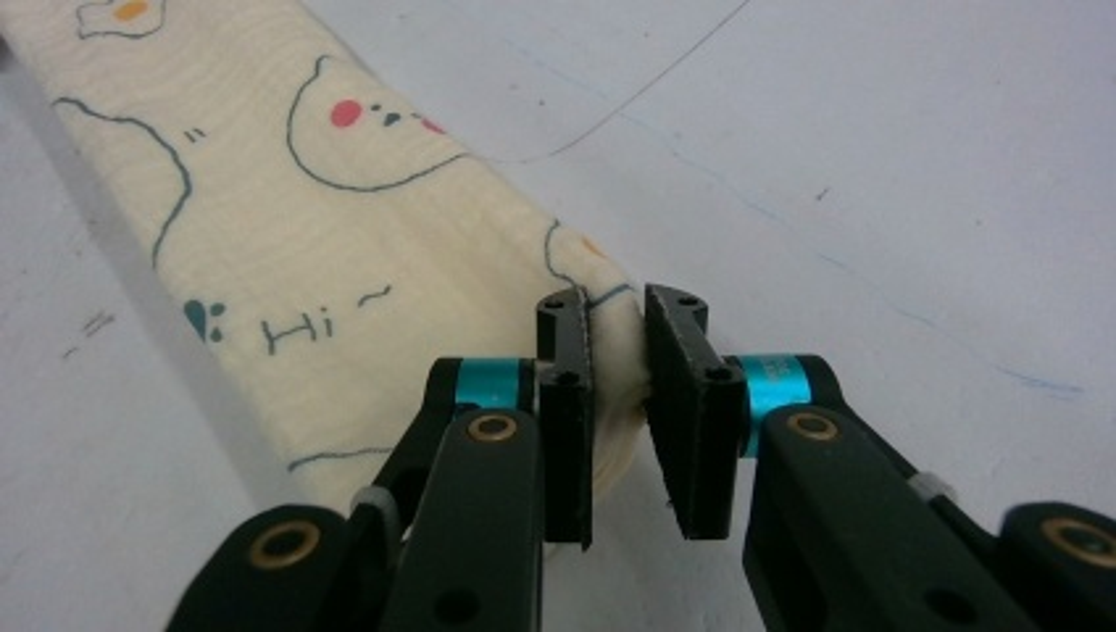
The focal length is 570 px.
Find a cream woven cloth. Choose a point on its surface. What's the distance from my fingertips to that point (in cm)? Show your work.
Where the fingertips would meet: pixel (602, 348), depth: about 11.2 cm
Cream woven cloth: pixel (359, 259), depth: about 11.0 cm
Forward = object depth - fingertip depth = 11.0 - 11.2 = -0.2 cm
Right of the fingertips: about -4.7 cm
Down from the fingertips: about -1.7 cm
Total distance = sqrt(forward^2 + right^2 + down^2) = sqrt((-0.2)^2 + (-4.7)^2 + (-1.7)^2) = 5.0 cm
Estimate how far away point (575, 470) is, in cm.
7.5
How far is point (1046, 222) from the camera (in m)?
0.123
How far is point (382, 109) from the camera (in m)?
0.128
